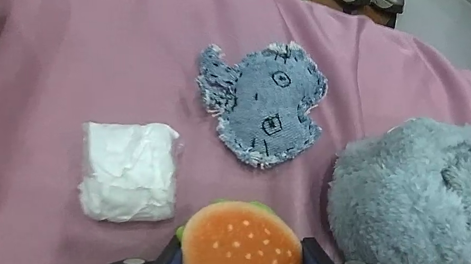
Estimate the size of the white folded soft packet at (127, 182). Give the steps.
Physical span ≈ 4.1 cm
Opposite edges: (125, 222), (130, 125)
Span in pixels = √((130 − 125)² + (222 − 125)²) = 97 px
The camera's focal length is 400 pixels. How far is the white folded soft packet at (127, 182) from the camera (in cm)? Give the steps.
Depth = focal length × physical span ÷ span in pixels = 400 × 4.1 ÷ 97 = 16.9 cm
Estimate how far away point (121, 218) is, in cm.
15.7
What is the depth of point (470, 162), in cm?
16.6
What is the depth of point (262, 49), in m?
0.219
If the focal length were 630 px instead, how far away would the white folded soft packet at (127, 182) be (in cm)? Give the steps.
Depth = focal length × physical span ÷ span in pixels = 630 × 4.1 ÷ 97 = 26.6 cm
